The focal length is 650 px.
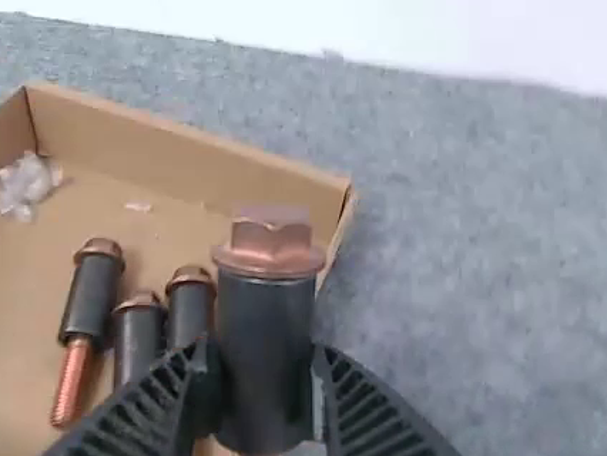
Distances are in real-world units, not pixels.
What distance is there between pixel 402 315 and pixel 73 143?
0.164 metres

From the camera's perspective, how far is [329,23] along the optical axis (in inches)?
14.27

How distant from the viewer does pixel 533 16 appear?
13.50 inches

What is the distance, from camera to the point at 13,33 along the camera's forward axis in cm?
36.0

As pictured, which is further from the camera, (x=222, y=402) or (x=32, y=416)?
(x=32, y=416)

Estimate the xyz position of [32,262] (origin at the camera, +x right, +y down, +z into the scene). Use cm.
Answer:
(-11.2, 1.4, 26.4)

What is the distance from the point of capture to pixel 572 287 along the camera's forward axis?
0.282 meters

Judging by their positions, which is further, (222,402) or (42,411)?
(42,411)

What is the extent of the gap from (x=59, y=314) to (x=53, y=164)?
0.252 ft

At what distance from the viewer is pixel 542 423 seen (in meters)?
0.242

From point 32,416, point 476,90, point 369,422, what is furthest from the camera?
point 476,90

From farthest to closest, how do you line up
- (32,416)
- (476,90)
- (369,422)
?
(476,90)
(32,416)
(369,422)

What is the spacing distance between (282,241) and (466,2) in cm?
27.4

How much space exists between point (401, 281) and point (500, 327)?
43mm

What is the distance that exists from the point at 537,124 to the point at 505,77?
0.156 feet

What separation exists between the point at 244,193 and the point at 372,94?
0.108 meters

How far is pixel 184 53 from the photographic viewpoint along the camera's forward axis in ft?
1.176

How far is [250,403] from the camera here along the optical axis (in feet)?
0.389

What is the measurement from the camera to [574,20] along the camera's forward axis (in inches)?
13.45

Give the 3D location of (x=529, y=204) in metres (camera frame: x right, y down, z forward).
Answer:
(0.105, -0.011, 0.307)

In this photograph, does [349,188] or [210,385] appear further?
[349,188]

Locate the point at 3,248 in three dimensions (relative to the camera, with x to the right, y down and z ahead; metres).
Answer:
(-0.125, 0.009, 0.266)

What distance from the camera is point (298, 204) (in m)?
0.272
